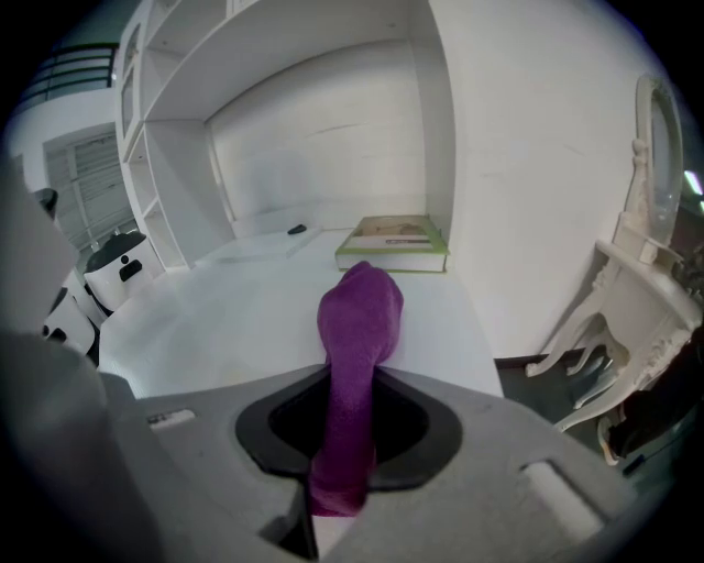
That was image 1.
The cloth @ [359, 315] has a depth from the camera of one hundred seven millimetres.
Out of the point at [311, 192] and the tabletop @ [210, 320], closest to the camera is the tabletop @ [210, 320].
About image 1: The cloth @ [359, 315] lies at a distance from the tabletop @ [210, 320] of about two hundred twenty-eight millimetres.
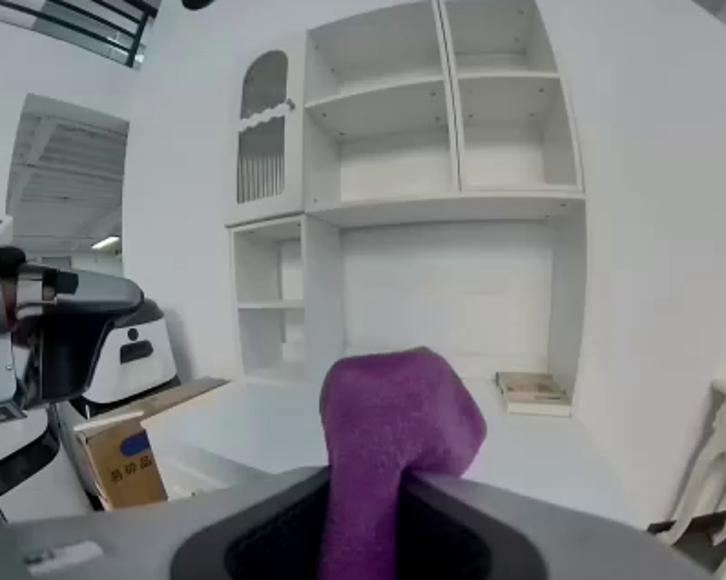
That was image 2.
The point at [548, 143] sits six hundred seventy-four millimetres from the camera.
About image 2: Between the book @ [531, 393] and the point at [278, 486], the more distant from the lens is the book @ [531, 393].
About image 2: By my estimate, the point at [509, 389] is six hundred thirty-four millimetres from the camera.
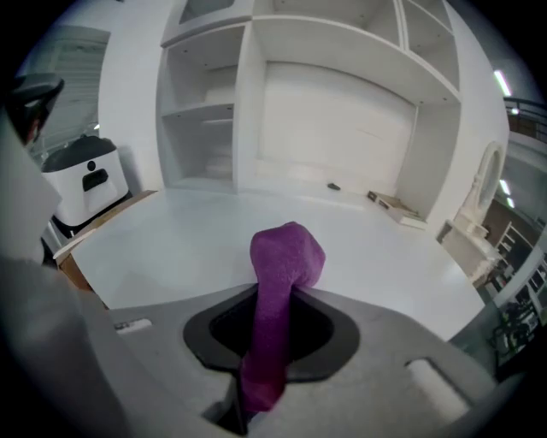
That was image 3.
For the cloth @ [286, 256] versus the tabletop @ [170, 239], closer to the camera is the cloth.
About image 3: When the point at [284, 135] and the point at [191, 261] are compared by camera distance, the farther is the point at [284, 135].
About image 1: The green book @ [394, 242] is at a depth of two hundred forty-four millimetres.
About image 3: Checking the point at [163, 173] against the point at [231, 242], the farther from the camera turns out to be the point at [163, 173].
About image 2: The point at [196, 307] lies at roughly one thousand two hundred fifty millimetres from the camera.
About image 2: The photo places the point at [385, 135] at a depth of nine hundred millimetres.
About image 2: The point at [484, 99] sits six hundred sixty millimetres from the camera.
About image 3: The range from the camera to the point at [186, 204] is two hundred ninety-one millimetres.
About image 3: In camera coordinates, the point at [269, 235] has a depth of one hundred ten millimetres.
